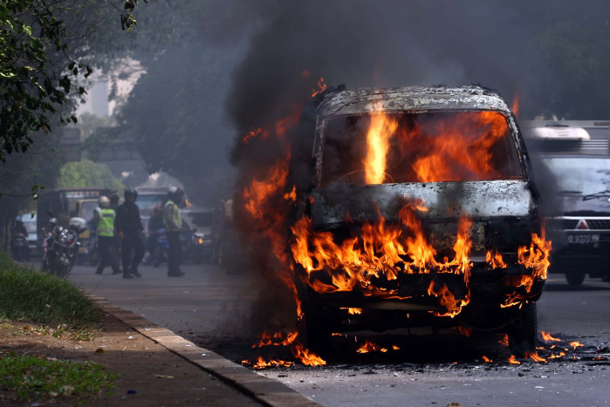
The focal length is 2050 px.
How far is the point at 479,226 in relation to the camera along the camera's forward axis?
14.2 meters

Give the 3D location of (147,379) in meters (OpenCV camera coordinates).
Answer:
(-0.92, 1.03, 11.96)

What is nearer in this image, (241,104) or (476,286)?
(476,286)

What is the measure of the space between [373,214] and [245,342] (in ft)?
10.4

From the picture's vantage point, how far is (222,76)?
78.3m

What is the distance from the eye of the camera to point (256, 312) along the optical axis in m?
19.6

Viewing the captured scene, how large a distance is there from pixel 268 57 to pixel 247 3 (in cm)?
418

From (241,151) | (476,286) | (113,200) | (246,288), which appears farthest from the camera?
(113,200)

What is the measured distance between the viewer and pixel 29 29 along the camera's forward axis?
13244 millimetres

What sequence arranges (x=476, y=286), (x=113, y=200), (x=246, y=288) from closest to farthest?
(x=476, y=286) → (x=246, y=288) → (x=113, y=200)

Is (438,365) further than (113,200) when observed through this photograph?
No

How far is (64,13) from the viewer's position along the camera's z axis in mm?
36674

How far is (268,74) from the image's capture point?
23.8m

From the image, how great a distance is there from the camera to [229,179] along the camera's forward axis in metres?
39.0

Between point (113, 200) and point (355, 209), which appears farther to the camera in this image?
point (113, 200)

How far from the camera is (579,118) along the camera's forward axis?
5735 centimetres

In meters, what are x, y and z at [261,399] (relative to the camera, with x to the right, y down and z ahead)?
(-0.22, 1.01, 10.48)

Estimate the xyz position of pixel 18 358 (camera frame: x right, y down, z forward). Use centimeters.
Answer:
(-172, 94, 1231)

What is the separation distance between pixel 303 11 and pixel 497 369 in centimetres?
1328

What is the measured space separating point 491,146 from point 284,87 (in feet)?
22.2

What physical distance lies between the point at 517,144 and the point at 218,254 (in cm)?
3934

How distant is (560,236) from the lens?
28.9 meters

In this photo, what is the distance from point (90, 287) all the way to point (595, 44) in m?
22.6
